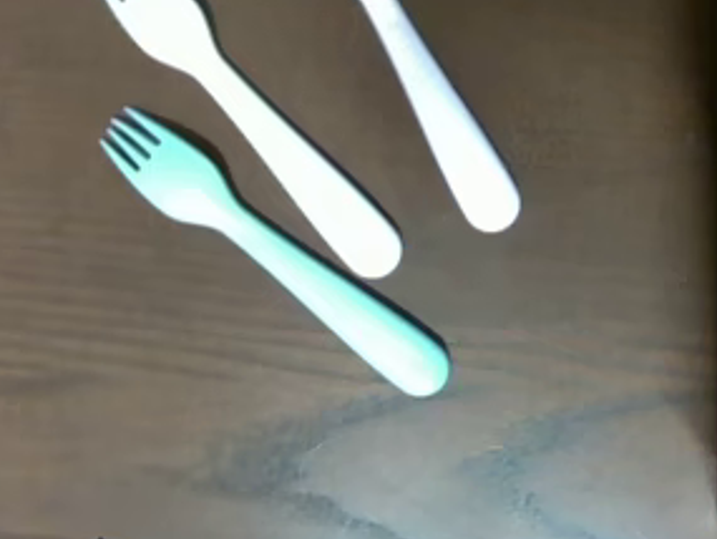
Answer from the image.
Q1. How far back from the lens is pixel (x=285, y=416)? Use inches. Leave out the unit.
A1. 12.8

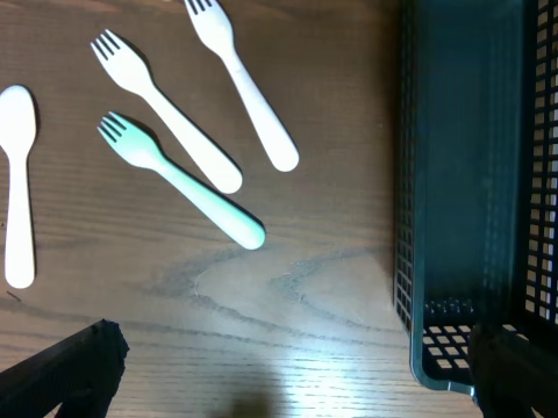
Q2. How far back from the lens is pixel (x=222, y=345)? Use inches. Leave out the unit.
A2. 12.5

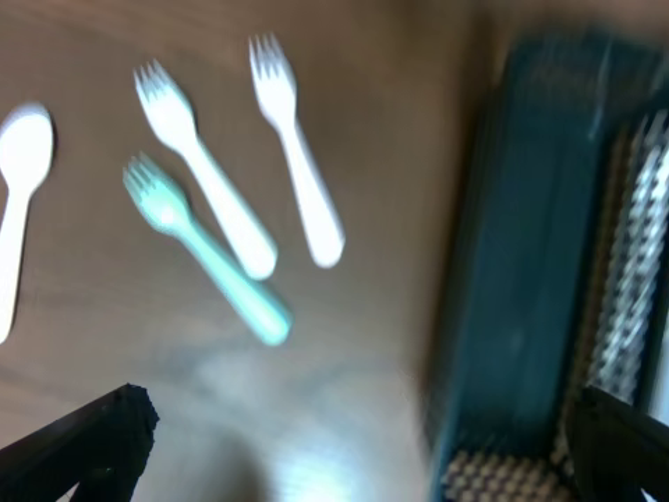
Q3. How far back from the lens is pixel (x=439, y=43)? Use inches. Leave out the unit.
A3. 12.9

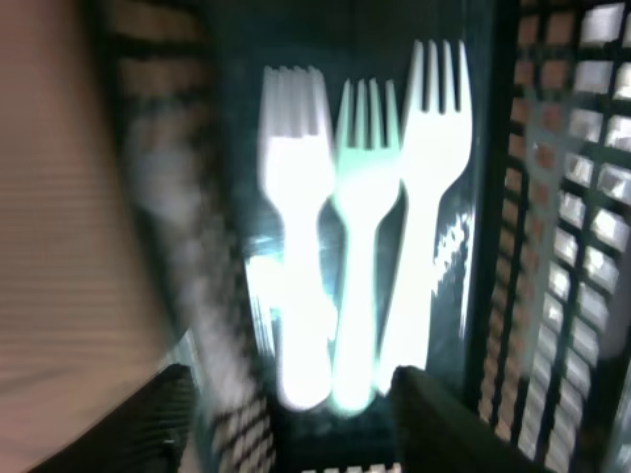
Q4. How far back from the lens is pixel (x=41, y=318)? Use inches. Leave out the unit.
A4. 7.7

